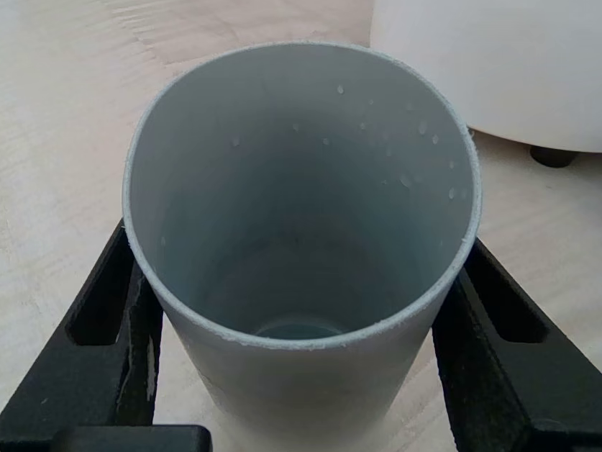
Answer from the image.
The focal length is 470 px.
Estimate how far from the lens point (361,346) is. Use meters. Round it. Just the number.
0.07
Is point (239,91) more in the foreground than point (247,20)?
Yes
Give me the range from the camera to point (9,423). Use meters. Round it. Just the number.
0.06
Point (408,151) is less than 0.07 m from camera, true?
No
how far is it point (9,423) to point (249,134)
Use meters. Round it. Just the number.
0.08
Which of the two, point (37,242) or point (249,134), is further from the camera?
point (37,242)
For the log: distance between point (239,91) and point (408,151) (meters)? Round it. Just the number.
0.04
